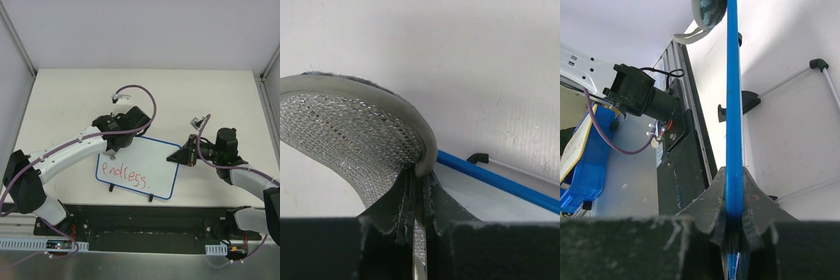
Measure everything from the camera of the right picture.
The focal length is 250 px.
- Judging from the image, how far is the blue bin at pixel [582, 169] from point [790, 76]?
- About 66.5 cm
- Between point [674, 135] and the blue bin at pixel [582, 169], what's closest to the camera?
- Point [674, 135]
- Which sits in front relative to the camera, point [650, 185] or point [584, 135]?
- Point [650, 185]
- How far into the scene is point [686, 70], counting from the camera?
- About 60.5 cm
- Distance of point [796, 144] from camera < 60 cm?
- Yes
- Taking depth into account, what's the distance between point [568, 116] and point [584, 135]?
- About 256.2 cm
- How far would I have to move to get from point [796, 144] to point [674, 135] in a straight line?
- About 29.3 cm
